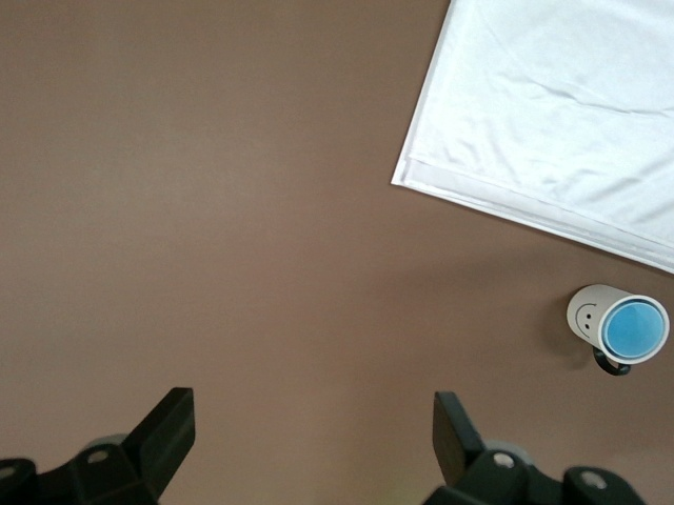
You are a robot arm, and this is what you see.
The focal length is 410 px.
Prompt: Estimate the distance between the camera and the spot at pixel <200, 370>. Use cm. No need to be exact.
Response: 62

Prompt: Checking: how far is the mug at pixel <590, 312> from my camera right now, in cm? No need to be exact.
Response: 57

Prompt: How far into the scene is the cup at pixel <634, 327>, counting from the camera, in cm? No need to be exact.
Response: 54

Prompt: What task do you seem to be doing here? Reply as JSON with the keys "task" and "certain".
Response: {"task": "unclear; possibly handling one of the items on the brown surface, but nothing is being held", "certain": false}

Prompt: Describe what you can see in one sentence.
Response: A white cloth and a white mug with a light blue interior and a smiley face lie on a plain brown surface, with two black gripper fingers at the bottom of the view.

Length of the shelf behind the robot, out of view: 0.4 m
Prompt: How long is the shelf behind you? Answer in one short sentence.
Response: The shelf behind me is 0.4 m long.

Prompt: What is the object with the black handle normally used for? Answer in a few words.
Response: Holding drinks

